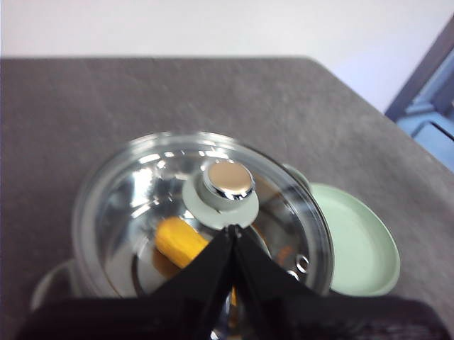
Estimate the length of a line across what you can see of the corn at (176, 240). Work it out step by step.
Real size ≈ 3.8 cm
Opposite edges: (164, 255), (190, 225)
Size in pixels = √((190 - 164)² + (255 - 225)²) = 40 px
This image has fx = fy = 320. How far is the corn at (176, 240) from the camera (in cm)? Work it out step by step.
Distance from the camera = focal length × real size / size in pixels = 320 × 3.8 / 40 = 30.4 cm
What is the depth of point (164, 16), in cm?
72.4
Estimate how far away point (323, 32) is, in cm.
99.0
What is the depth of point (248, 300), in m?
0.088
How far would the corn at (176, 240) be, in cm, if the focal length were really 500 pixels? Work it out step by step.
Distance from the camera = focal length × real size / size in pixels = 500 × 3.8 / 40 = 47.5 cm
